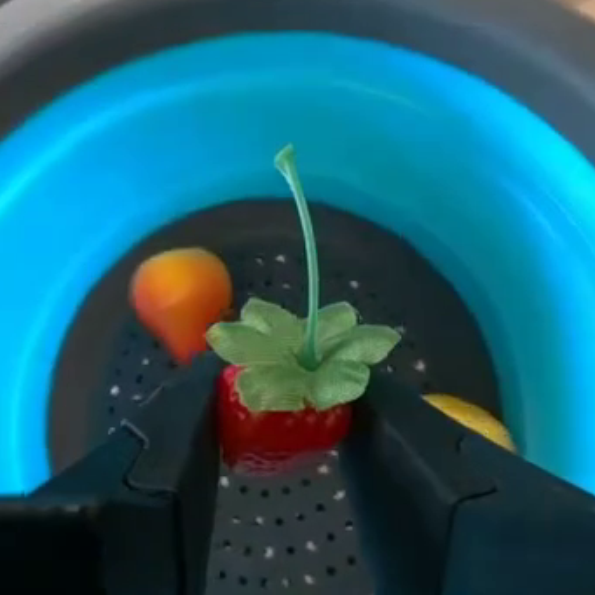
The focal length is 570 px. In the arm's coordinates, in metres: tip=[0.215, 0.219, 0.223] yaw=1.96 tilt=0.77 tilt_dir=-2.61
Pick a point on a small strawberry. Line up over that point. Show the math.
Small strawberry: pixel (292, 382)
Spot straight below the gripper: (275, 390)
Error right in the picture: about 0.004 m
Error up in the picture: about -0.004 m
Picture right, in the arm's axes = (cos(yaw), sin(yaw)) = (cos(1.96), sin(1.96)) = (-0.379, 0.925)
Picture up, in the arm's axes = (-sin(yaw), cos(yaw)) = (-0.925, -0.379)
Move = error right * picture right + error up * picture up = 0.004 * (-0.379, 0.925) + (-0.004) * (-0.925, -0.379) = (0.002, 0.005) m
Target = tip + move = (0.215, 0.219) + (0.002, 0.005) = (0.217, 0.224) m
Length of the move = sqrt(0.002^2 + 0.005^2) = 0.005 m
Already lined up (within 0.02 m)? 0.005 < 0.02, so yes
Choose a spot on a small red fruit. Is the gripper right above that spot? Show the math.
Small red fruit: pixel (267, 438)
Spot straight below the gripper: (275, 390)
Error right in the picture: about 0.000 m
Error up in the picture: about -0.012 m
Picture right, in the arm's axes = (cos(yaw), sin(yaw)) = (cos(1.96), sin(1.96)) = (-0.379, 0.925)
Picture up, in the arm's axes = (-sin(yaw), cos(yaw)) = (-0.925, -0.379)
Move = error right * picture right + error up * picture up = 0.000 * (-0.379, 0.925) + (-0.012) * (-0.925, -0.379) = (0.011, 0.005) m
Target = tip + move = (0.215, 0.219) + (0.011, 0.005) = (0.226, 0.224) m
Length of the move = sqrt(0.011^2 + 0.005^2) = 0.012 m
Lined up (within 0.02 m)? 0.012 < 0.02, so yes
